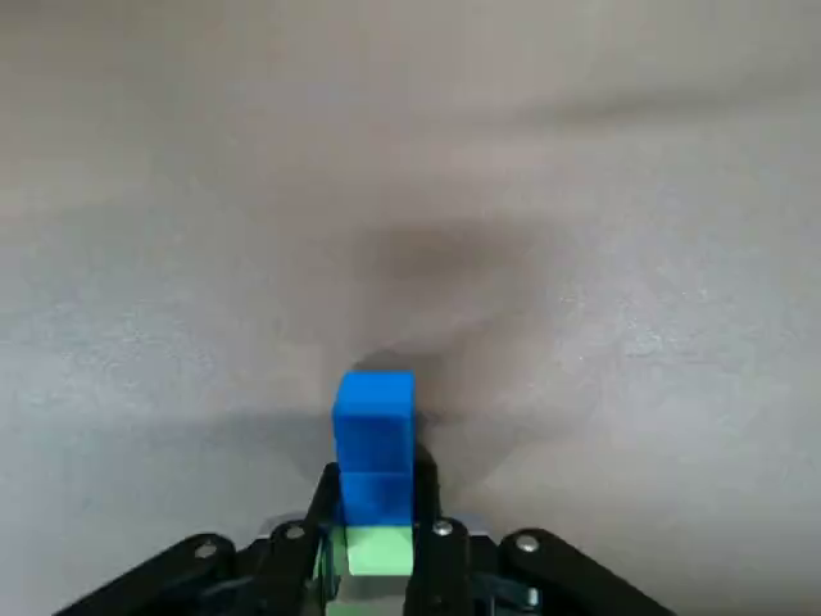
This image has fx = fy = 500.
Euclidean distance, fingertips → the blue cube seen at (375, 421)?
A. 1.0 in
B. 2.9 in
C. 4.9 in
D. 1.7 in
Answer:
D.
